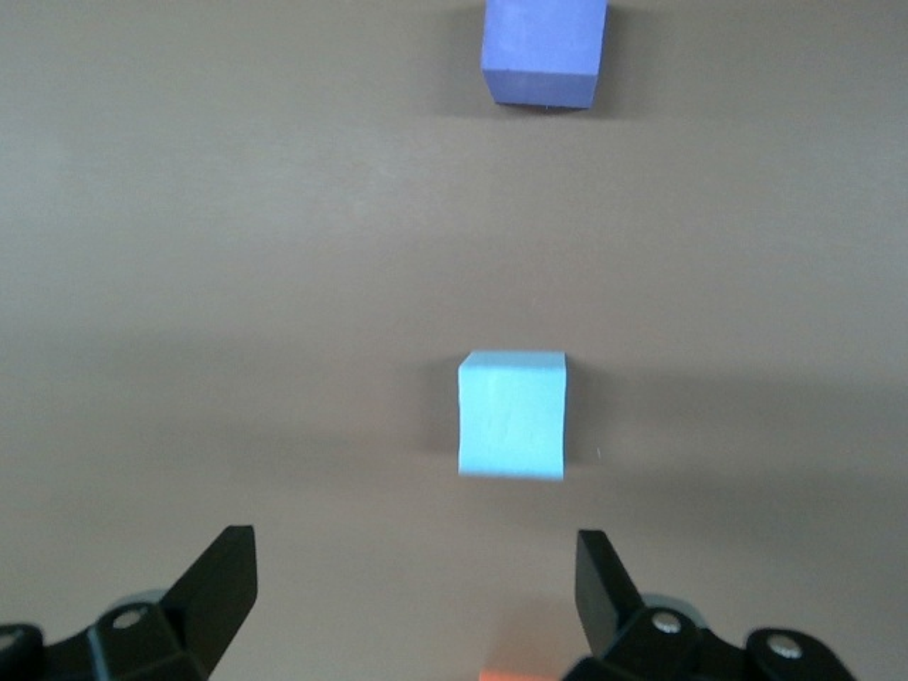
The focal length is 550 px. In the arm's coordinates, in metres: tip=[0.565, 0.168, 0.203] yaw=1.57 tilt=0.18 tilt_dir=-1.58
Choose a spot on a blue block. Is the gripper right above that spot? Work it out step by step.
Blue block: pixel (512, 413)
Spot straight below the gripper: (481, 420)
Offset right in the picture ~ 0.017 m
Offset up in the picture ~ 0.004 m
Picture right, in the arm's axes = (cos(yaw), sin(yaw)) = (cos(1.57), sin(1.57)) = (0.001, 1.000)
Picture up, in the arm's axes = (-sin(yaw), cos(yaw)) = (-1.000, 0.001)
Move = offset right * picture right + offset up * picture up = 0.017 * (0.001, 1.000) + 0.004 * (-1.000, 0.001) = (-0.004, 0.017) m
Goal = tip + move = (0.565, 0.168) + (-0.004, 0.017) = (0.561, 0.185) m
Distance to move = sqrt((-0.004)**2 + 0.017**2) = 0.017 m
Lined up (within 0.02 m)? 0.017 < 0.02, so yes
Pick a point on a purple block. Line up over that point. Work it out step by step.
Purple block: pixel (545, 48)
Spot straight below the gripper: (481, 420)
Offset right in the picture ~ 0.035 m
Offset up in the picture ~ 0.193 m
Picture right, in the arm's axes = (cos(yaw), sin(yaw)) = (cos(1.57), sin(1.57)) = (0.001, 1.000)
Picture up, in the arm's axes = (-sin(yaw), cos(yaw)) = (-1.000, 0.001)
Move = offset right * picture right + offset up * picture up = 0.035 * (0.001, 1.000) + 0.193 * (-1.000, 0.001) = (-0.193, 0.035) m
Goal = tip + move = (0.565, 0.168) + (-0.193, 0.035) = (0.372, 0.203) m
Distance to move = sqrt((-0.193)**2 + 0.035**2) = 0.196 m
Lined up already (within 0.02 m)? 0.196 >= 0.02, so no
